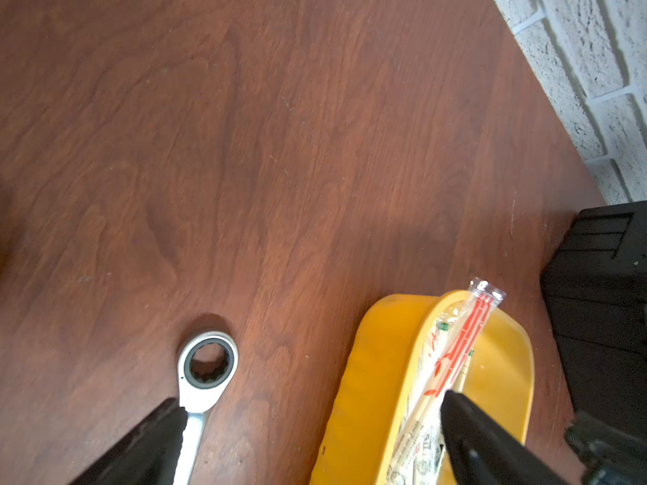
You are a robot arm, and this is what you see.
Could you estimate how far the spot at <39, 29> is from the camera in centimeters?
approximately 11.7 centimeters

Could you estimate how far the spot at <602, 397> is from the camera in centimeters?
approximately 39.8 centimeters

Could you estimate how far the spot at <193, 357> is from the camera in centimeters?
approximately 14.8 centimeters

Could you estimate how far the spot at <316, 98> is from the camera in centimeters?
approximately 19.2 centimeters

